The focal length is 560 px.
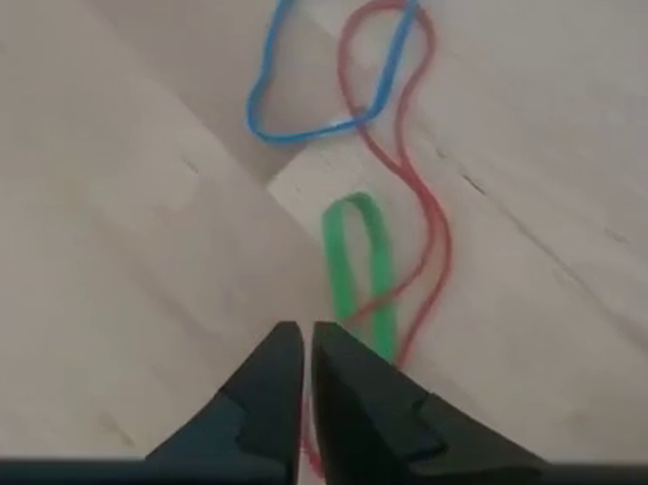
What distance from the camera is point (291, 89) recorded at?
17.6 centimetres

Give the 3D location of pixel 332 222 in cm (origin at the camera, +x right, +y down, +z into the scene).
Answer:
(0.2, -0.6, 17.4)

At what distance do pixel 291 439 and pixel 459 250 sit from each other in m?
0.117

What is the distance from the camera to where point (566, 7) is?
169 mm

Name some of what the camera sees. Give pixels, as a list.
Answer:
- red band [402,130]
- blue band [325,53]
- green band [359,275]

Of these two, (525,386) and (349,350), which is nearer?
(349,350)

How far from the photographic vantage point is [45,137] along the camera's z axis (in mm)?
184

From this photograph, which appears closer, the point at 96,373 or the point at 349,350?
the point at 349,350

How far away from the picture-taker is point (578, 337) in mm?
167

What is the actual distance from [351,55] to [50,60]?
0.103 metres

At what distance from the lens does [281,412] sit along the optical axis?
0.069m

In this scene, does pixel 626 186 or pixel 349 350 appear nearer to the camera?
pixel 349 350

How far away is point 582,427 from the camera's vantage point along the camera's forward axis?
0.167 metres

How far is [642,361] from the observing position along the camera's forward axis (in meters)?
0.166

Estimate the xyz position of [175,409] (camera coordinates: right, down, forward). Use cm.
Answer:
(-5.0, 5.6, 17.9)

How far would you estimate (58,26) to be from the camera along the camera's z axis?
0.184m

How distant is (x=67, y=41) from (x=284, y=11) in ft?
0.248

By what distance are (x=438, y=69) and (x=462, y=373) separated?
3.56 inches
